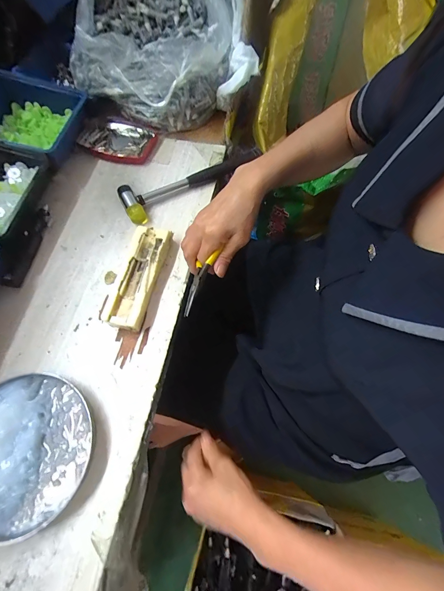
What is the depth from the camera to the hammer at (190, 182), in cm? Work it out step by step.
Edge pixels: (118, 197), (260, 155)
Actual size across the view ≈ 22.7 cm
Apparent size = √((260 - 118)² + (197 - 155)²) = 148 px
Focal length ≈ 280 px
Depth = focal length · actual size / apparent size = 280 · 22.7 / 148 = 42.9 cm
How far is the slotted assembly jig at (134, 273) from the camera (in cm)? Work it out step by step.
Edge pixels: (153, 227), (117, 328)
Actual size across the view ≈ 13.7 cm
Apparent size = √((153 - 117)² + (328 - 227)²) = 107 px
Depth = focal length · actual size / apparent size = 280 · 13.7 / 107 = 35.9 cm
